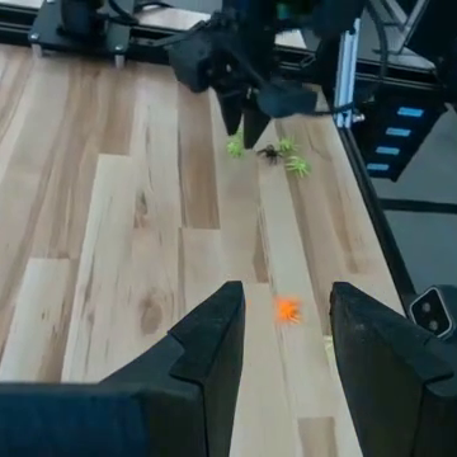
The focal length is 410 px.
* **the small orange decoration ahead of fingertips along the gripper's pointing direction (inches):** 9.4
